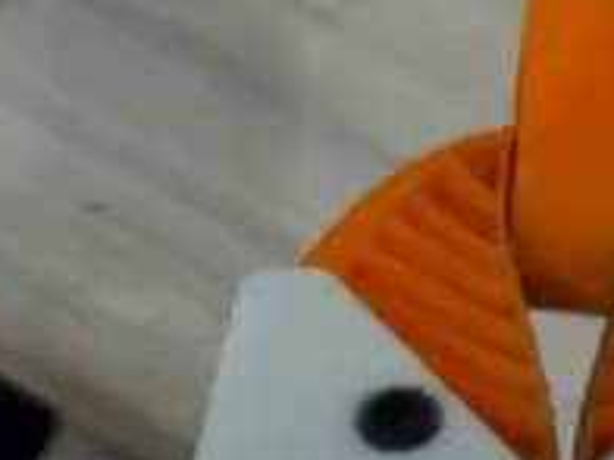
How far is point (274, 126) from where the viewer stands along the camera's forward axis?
0.330 metres

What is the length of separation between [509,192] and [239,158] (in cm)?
17.1

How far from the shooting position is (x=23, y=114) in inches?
13.85

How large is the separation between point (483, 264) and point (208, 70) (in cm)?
16.9

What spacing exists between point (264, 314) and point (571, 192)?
51mm

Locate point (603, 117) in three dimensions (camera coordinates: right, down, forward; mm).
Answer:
(46, -17, 173)

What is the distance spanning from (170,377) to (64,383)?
0.128 feet

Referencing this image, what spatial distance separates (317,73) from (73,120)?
7.7 centimetres

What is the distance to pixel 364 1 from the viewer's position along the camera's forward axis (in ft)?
0.974

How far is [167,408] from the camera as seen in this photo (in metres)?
0.410

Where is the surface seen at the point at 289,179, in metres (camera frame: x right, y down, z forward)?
(-0.004, -0.015, 0.340)

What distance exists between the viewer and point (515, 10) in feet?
0.941

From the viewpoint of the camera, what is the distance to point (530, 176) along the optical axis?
0.578 ft

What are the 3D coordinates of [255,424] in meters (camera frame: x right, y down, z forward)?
(-0.006, 0.023, 0.147)

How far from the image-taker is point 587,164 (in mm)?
174

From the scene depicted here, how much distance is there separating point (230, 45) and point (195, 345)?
114 millimetres

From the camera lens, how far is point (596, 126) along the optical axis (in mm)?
173

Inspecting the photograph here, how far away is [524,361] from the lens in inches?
6.32
